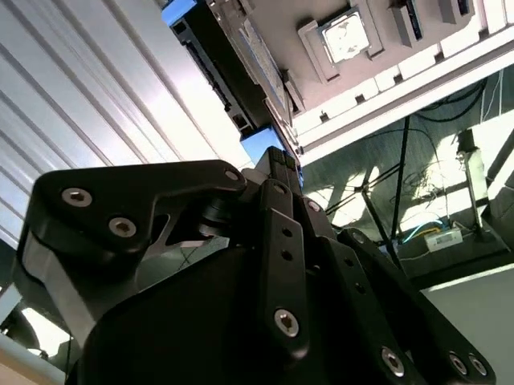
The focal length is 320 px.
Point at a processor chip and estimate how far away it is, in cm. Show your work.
Position in the image: (345, 36)
Opposite edges: (325, 45), (364, 30)
Size in the image = √((364 - 325)² + (45 - 30)²) = 42 px
True size ≈ 3.5 cm
Depth = focal length × true size / size in the image = 320 × 3.5 / 42 = 26.7 cm
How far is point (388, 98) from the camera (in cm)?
32.3
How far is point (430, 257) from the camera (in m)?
1.562
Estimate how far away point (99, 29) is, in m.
0.293
